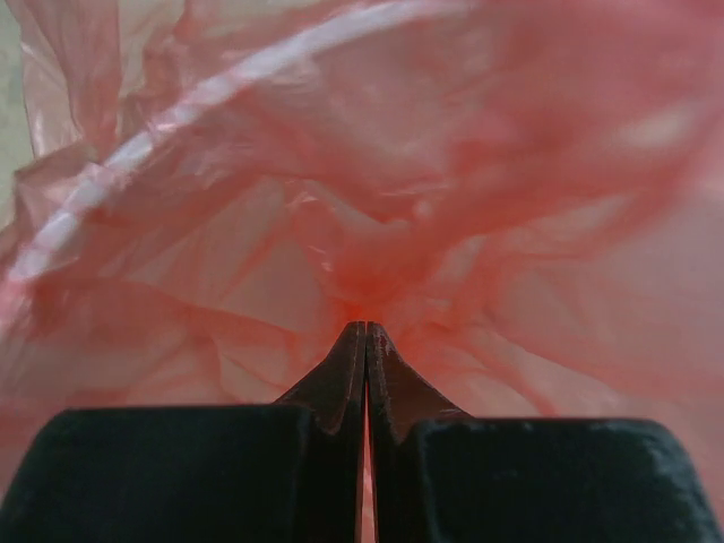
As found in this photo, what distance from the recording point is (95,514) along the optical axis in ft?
0.096

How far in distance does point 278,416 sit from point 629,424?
0.027 metres

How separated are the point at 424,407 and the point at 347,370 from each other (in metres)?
0.025

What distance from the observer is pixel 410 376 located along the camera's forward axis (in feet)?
0.315

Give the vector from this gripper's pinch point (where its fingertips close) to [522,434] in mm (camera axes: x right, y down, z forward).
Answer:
(13, -6, -117)

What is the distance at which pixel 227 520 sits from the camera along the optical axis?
0.095ft

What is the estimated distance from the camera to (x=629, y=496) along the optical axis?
30mm

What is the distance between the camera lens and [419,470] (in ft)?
0.113

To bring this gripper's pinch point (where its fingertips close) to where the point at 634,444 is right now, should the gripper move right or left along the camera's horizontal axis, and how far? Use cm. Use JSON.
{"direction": "right", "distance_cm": 2.1}

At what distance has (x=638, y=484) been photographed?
0.099ft

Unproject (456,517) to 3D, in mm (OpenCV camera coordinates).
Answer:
(6, 16, 29)

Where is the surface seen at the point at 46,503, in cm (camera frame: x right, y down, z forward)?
(-2.2, 1.5, 2.9)

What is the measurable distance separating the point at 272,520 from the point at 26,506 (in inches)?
0.65

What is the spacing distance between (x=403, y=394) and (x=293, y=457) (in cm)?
5.4

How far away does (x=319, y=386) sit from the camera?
3.56 inches

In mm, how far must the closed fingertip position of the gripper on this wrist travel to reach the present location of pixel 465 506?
120

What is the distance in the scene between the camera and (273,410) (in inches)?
1.36

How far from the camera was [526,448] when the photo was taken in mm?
32

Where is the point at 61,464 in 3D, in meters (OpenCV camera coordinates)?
(-0.022, 0.013, 0.031)
